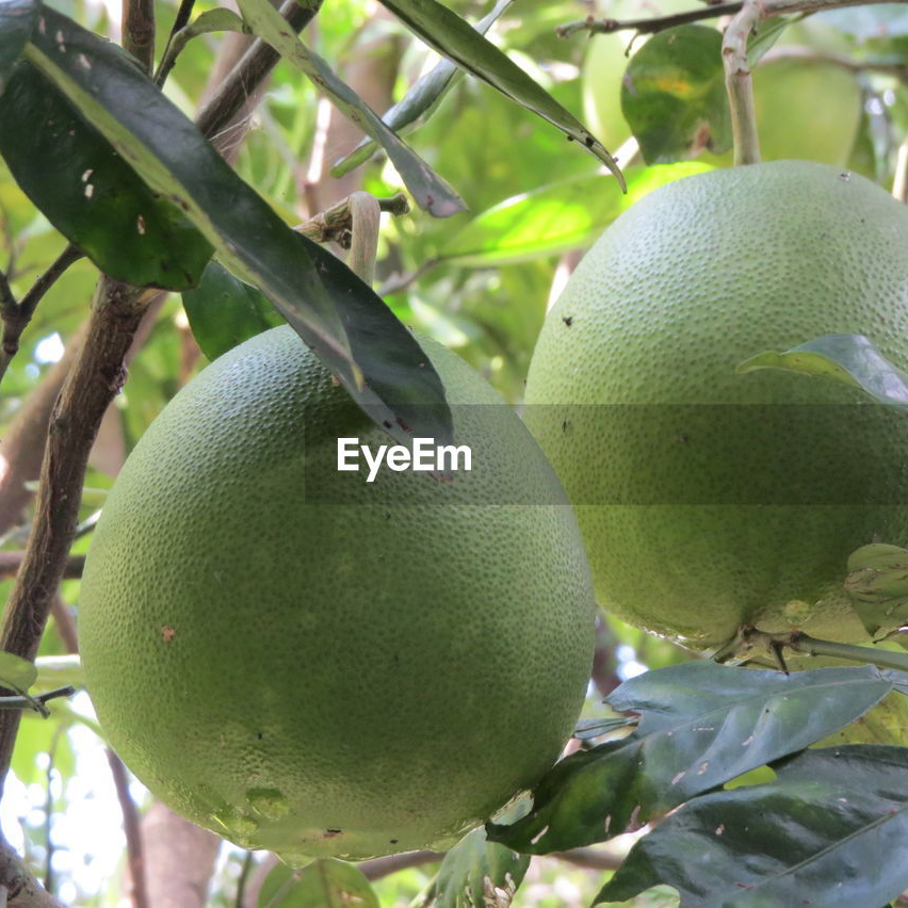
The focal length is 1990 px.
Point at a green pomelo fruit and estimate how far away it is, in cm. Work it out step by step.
Pixel: (334, 614)
Edge pixels: (104, 512), (571, 724)
Size in the image = √((571 − 104)² + (724 − 512)²) = 513 px
Actual size ≈ 14.2 cm
Depth = focal length × actual size ÷ size in the image = 1990 × 14.2 ÷ 513 = 55.1 cm
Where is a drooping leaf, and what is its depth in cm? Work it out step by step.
Pixel: (249, 230)
Edge pixels: (45, 14), (450, 435)
Size in the image = √((450 − 45)² + (435 − 14)²) = 584 px
Actual size ≈ 14.5 cm
Depth = focal length × actual size ÷ size in the image = 1990 × 14.5 ÷ 584 = 49.4 cm
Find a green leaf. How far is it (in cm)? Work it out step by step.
Pixel: (685, 746)
Edge pixels: (489, 833), (876, 669)
Size in the image = √((876 − 489)² + (833 − 669)²) = 420 px
Actual size ≈ 12.0 cm
Depth = focal length × actual size ÷ size in the image = 1990 × 12.0 ÷ 420 = 56.9 cm
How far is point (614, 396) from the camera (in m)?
0.632
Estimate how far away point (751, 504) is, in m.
0.611
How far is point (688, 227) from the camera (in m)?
0.652
